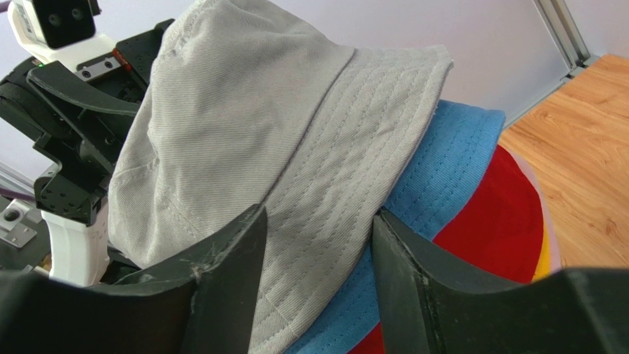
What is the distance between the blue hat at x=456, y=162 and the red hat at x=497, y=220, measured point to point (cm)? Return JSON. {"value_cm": 4.1}
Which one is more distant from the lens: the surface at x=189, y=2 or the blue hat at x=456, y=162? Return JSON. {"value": "surface at x=189, y=2"}
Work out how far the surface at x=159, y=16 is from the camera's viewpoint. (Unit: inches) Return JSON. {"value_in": 24.3}
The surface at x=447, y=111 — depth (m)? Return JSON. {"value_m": 0.146}
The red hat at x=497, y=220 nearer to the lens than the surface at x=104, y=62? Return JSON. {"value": true}
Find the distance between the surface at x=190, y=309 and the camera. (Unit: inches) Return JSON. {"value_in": 2.6}
